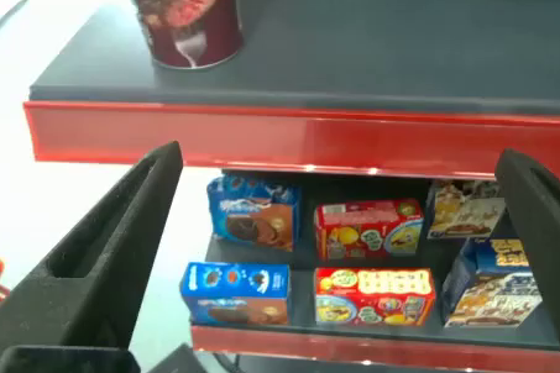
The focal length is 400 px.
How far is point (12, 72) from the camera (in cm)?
189.2
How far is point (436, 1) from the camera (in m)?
0.31
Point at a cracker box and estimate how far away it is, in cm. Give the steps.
Location: (362, 295)
Edge pixels: (316, 295), (434, 297)
Size in the image = sqrt((434 - 316)^2 + (297 - 295)^2) = 118 px
True size ≈ 14.6 cm
Depth = focal length * true size / size in the image = 400 * 14.6 / 118 = 49.5 cm
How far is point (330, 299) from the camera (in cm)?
50.7
